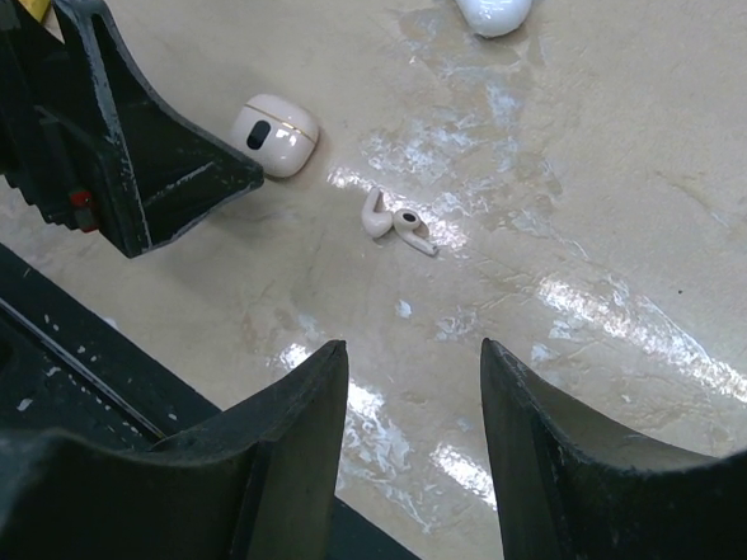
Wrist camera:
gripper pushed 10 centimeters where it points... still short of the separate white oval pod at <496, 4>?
Yep.
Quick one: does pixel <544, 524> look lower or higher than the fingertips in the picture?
In the picture, pixel <544, 524> appears lower than the fingertips.
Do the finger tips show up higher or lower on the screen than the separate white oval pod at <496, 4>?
In the photo, the finger tips appear lower than the separate white oval pod at <496, 4>.
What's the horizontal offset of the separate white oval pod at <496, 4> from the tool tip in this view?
Roughly 45 millimeters to the right.
